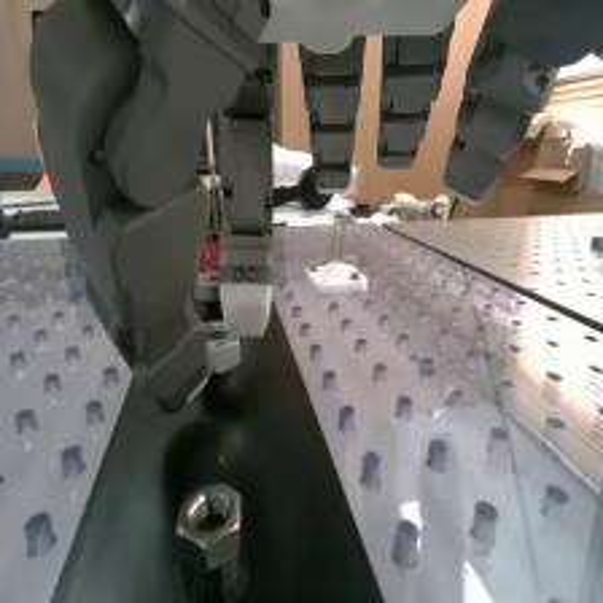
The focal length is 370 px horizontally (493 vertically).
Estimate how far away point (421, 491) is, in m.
0.112
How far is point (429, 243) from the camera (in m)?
0.409
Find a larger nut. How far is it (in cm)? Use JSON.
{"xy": [211, 520], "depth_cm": 7.9}
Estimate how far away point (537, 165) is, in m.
2.743
